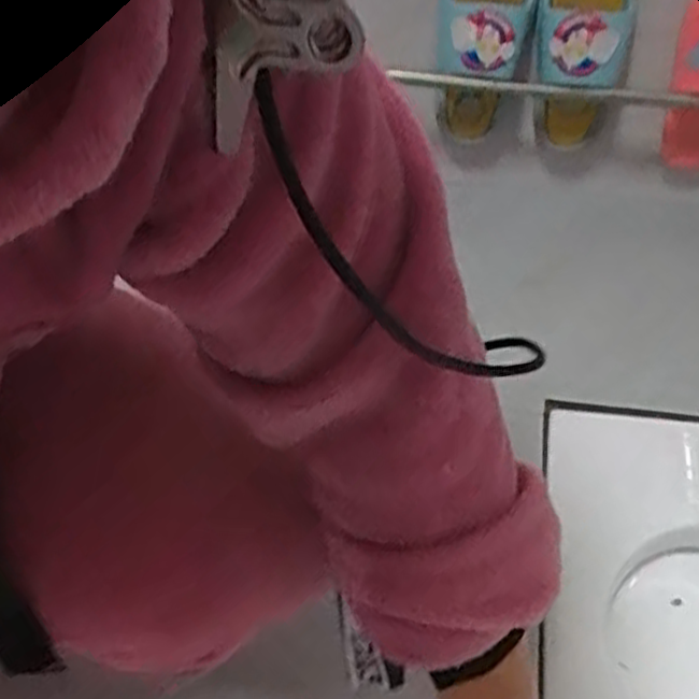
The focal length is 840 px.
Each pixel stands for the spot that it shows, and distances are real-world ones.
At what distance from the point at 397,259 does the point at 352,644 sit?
0.249 meters

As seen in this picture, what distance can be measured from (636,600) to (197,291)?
0.654m

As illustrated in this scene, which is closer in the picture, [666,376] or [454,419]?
[454,419]

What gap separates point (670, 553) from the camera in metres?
0.770

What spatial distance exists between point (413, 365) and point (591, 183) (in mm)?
727

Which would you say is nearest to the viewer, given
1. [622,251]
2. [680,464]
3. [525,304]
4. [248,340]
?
[248,340]

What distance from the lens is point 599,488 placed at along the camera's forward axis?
0.822 meters

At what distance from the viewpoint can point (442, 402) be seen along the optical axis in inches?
13.24

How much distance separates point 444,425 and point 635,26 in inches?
25.46

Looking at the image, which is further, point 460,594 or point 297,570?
point 297,570

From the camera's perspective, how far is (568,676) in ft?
2.127

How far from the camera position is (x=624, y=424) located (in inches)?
32.00

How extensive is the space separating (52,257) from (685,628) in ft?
2.389

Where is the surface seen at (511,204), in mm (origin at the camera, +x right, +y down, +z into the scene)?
(193, -173, 1003)

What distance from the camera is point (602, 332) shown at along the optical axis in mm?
1056

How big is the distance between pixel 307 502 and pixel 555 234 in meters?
0.704

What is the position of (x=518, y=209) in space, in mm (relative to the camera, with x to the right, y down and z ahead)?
(204, -169, 1008)

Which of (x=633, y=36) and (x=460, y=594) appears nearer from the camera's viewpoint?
(x=460, y=594)

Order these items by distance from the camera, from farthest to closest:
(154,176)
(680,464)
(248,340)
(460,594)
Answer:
(680,464)
(460,594)
(248,340)
(154,176)

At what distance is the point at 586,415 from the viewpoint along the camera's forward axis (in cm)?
82.2

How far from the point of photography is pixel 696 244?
0.889m

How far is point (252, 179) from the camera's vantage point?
0.844ft

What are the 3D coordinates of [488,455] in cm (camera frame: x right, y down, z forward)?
(6.3, 4.8, 37.7)
